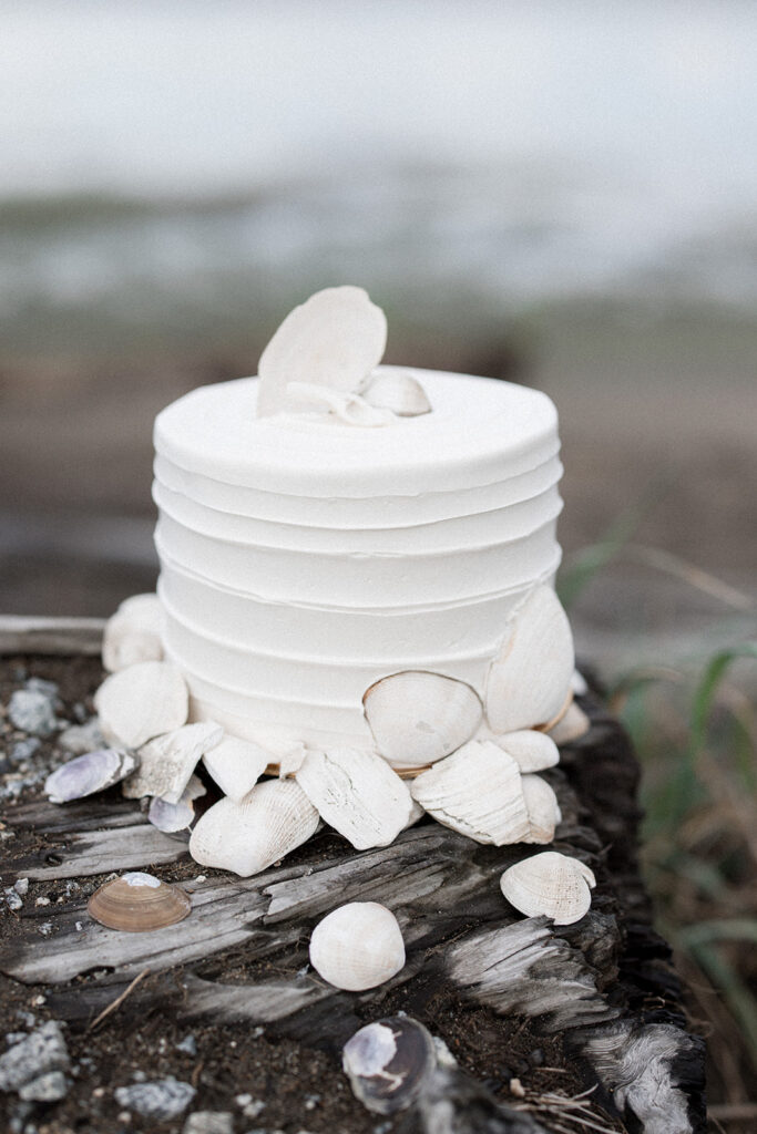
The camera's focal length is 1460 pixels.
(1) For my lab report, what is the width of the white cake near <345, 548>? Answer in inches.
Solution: 5.8 inches.
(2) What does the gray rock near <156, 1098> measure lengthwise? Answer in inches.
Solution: 1.0 inches.
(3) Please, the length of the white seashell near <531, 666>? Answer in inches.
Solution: 2.3 inches.
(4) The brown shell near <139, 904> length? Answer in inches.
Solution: 1.5 inches.
